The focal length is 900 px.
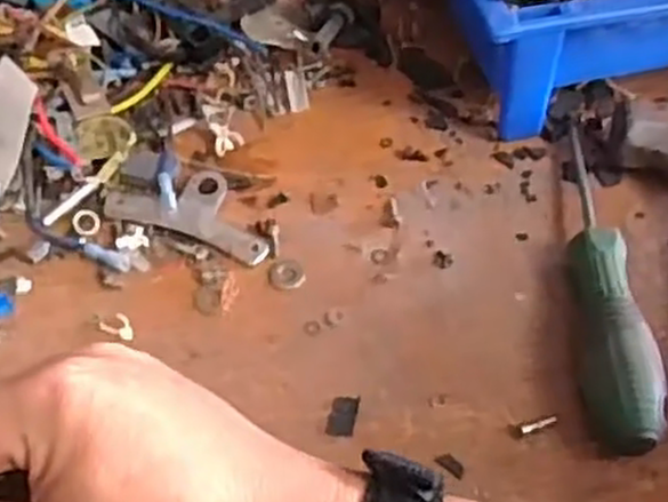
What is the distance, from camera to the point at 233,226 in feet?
1.499

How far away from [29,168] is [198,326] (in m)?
0.127

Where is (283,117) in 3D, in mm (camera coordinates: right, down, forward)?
(-28, -75, 505)

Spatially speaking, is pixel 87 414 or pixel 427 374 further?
pixel 427 374

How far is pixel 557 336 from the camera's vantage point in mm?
420

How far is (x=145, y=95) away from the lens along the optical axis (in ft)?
1.661

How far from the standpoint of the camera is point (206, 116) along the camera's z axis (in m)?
0.502

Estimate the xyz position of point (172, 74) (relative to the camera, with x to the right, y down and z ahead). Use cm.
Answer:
(-9.1, -10.0, 51.8)

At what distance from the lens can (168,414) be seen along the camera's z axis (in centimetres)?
24.0

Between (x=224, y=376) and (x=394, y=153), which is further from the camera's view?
(x=394, y=153)

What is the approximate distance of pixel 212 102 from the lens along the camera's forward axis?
19.90 inches

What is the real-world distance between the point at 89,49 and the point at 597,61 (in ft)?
0.930

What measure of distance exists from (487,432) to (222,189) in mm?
183

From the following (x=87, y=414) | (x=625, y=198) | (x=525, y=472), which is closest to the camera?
(x=87, y=414)

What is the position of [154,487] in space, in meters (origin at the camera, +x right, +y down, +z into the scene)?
(-0.044, 0.059, 0.226)

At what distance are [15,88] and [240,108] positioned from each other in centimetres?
11.6

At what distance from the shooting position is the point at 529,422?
0.395 metres

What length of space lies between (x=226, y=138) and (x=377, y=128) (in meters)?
0.083

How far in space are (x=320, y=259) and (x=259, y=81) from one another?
0.125 m

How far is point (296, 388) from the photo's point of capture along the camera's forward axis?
1.343 feet

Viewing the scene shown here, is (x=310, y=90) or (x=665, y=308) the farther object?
(x=310, y=90)

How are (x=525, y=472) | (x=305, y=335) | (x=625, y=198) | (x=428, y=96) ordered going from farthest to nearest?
(x=428, y=96)
(x=625, y=198)
(x=305, y=335)
(x=525, y=472)

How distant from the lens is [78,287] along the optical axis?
0.439m
